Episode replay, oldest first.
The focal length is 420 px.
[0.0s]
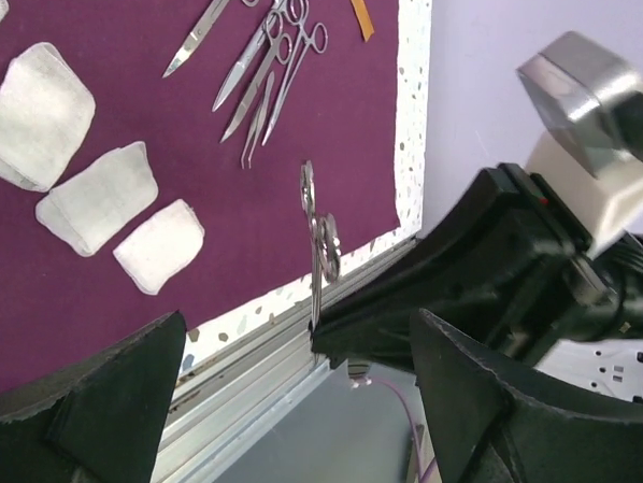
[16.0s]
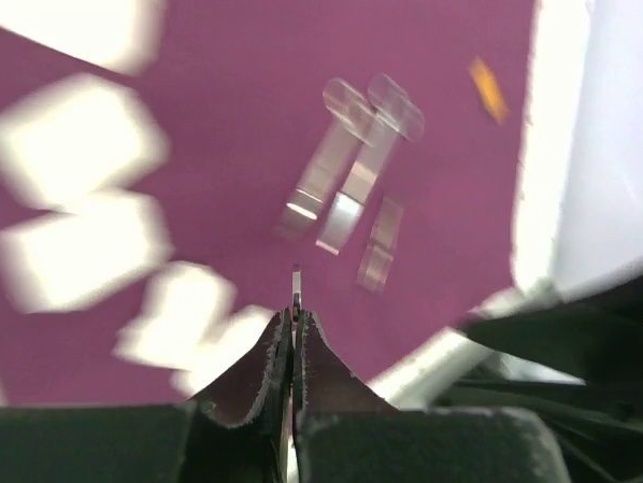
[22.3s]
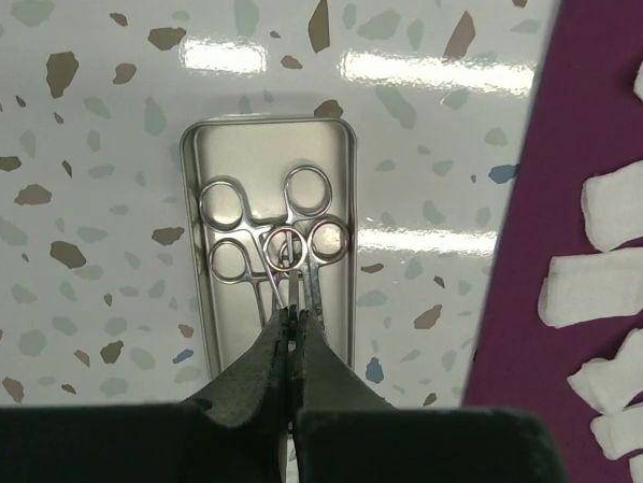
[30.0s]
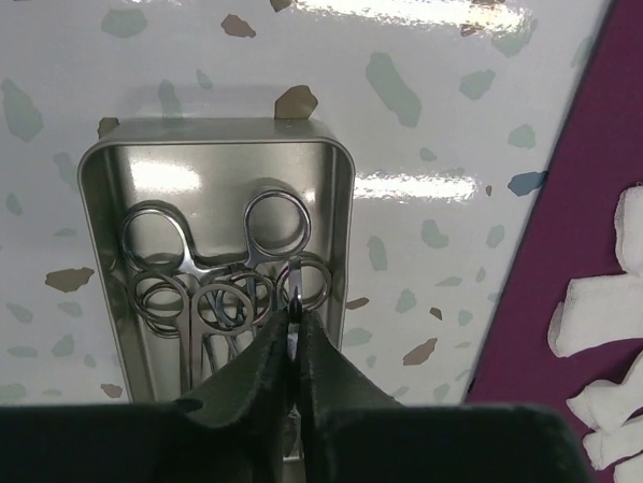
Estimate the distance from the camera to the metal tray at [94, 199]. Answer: It's 15.3 cm away.
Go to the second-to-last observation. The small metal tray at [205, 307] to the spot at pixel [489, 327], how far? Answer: Close to 18.7 cm.
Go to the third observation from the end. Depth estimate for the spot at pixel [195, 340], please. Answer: 29.7 cm from the camera.
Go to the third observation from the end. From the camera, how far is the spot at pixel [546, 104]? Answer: Maybe 59.5 cm.
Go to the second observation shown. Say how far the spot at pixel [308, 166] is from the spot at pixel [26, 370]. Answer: About 22.7 cm, straight-line.
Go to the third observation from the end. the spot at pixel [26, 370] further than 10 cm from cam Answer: Yes
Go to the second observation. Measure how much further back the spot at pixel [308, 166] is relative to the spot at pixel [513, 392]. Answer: By about 14.1 cm.
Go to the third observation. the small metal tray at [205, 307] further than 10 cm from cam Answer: Yes
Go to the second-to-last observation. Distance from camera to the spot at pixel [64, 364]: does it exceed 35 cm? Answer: No
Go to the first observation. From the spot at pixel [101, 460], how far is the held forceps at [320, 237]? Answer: Roughly 11.7 cm.
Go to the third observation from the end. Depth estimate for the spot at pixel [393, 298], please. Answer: Maybe 45.1 cm.
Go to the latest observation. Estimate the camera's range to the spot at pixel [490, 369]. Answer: Its depth is about 23.8 cm.
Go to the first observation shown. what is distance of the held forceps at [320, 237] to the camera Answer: It's about 18.3 cm away.
